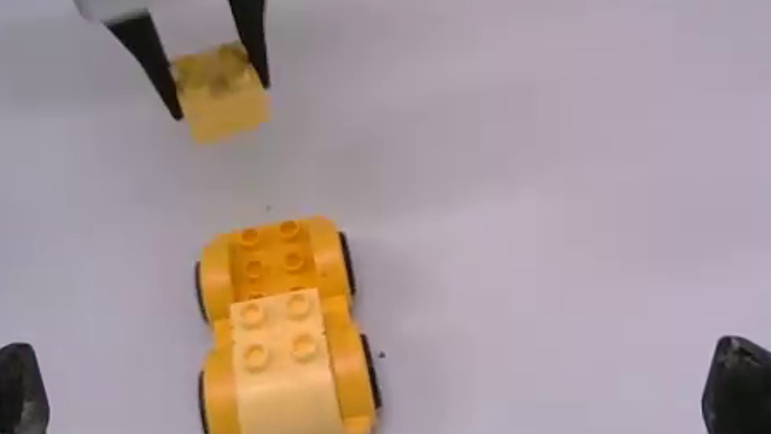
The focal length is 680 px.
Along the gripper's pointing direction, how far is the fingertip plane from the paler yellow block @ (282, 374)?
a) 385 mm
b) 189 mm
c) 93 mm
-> c) 93 mm
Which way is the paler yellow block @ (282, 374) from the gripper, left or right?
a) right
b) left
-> b) left
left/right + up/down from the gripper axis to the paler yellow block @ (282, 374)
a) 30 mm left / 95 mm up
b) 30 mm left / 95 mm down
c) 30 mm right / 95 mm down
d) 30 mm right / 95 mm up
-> b) 30 mm left / 95 mm down
